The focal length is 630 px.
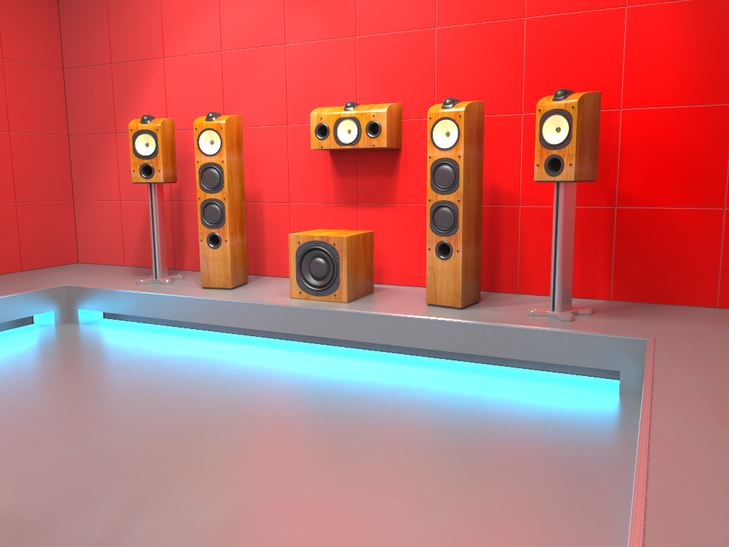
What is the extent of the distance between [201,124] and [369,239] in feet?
3.93

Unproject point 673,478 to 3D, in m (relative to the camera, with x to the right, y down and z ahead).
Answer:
(0.69, 0.46, 1.41)

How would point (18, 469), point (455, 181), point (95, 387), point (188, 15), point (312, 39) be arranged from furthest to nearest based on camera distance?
point (188, 15) > point (312, 39) > point (455, 181) > point (95, 387) > point (18, 469)

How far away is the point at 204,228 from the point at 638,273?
2457mm

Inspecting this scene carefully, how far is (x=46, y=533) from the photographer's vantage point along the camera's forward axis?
166 cm

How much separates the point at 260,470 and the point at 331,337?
1.28 m

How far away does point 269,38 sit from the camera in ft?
13.3

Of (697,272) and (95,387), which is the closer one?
(95,387)

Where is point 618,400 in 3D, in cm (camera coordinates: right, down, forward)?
(105, 52, 260)

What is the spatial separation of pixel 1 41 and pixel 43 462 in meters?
3.53

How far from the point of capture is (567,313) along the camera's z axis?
299 cm

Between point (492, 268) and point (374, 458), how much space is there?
5.97ft

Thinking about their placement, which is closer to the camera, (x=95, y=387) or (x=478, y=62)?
(x=95, y=387)

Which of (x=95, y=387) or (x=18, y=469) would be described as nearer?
(x=18, y=469)

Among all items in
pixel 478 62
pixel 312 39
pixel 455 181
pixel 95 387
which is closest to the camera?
pixel 95 387

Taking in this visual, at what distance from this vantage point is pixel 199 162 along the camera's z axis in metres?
3.72

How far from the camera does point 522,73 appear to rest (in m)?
3.42

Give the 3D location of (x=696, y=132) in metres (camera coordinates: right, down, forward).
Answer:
(1.63, -0.70, 3.11)

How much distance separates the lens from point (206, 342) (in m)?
3.57

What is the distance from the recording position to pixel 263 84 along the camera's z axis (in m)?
4.11

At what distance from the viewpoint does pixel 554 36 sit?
3323 mm

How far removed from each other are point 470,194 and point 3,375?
2417 mm

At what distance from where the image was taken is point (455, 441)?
87.2 inches
